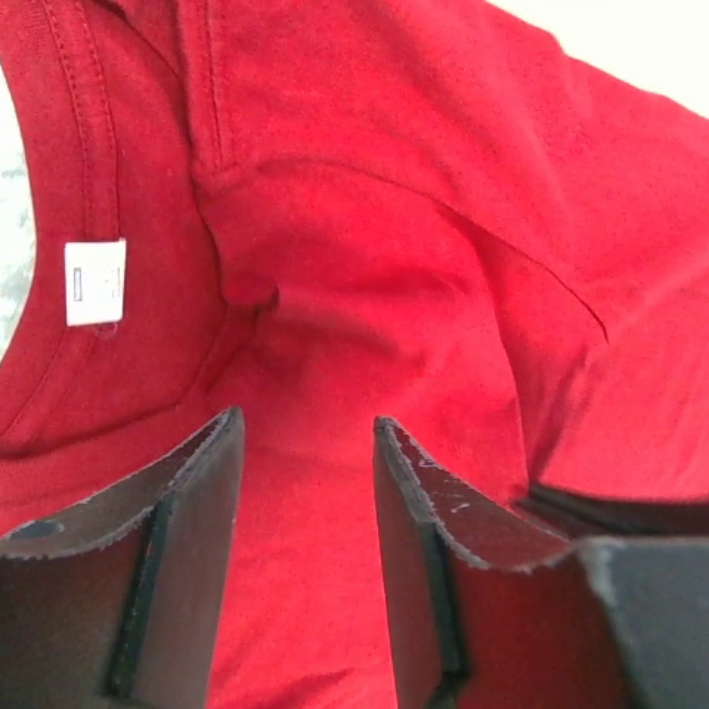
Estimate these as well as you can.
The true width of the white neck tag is 0.018 meters.
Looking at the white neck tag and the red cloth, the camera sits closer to the white neck tag.
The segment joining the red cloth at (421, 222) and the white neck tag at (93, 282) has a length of 0.132 meters.
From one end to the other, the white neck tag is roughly 0.026 meters.
